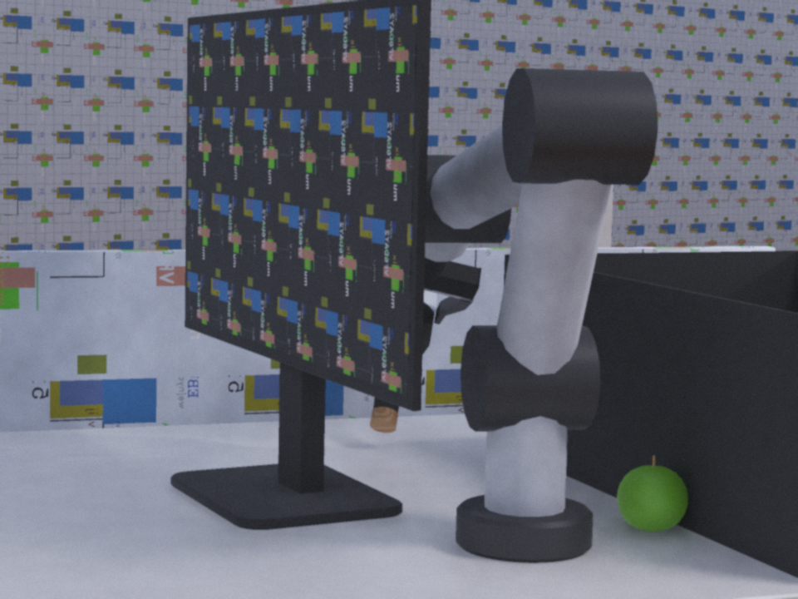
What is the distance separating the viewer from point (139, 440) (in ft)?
6.31

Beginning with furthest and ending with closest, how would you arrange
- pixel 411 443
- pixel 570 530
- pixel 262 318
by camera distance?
pixel 411 443, pixel 262 318, pixel 570 530

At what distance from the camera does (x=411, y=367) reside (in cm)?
139.8

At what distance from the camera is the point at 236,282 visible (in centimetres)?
174.0

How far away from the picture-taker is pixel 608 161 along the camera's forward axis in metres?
1.32

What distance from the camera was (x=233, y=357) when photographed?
2031mm

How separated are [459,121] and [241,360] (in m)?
3.38

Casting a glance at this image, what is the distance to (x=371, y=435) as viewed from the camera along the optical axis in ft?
6.51

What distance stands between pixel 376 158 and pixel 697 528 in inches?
17.96

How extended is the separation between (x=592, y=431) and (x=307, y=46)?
1.625 ft

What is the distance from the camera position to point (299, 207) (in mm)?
1590

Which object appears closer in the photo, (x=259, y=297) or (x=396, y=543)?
(x=396, y=543)

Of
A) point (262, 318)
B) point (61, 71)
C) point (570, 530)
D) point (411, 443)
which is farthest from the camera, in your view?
point (61, 71)

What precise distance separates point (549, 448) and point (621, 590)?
14.8 cm

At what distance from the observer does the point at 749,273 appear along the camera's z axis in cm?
203.9

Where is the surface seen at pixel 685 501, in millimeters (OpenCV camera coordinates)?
(262, 184, 1548)

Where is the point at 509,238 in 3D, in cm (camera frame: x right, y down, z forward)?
(35.7, -19.8, 549.7)

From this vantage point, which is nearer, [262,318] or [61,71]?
[262,318]

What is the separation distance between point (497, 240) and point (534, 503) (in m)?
0.38

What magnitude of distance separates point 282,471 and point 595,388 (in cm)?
37.3

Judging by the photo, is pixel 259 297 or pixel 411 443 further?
pixel 411 443

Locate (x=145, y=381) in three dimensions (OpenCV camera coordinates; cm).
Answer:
(-29.9, 9.7, 200.0)

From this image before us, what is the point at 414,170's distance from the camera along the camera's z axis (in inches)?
54.44
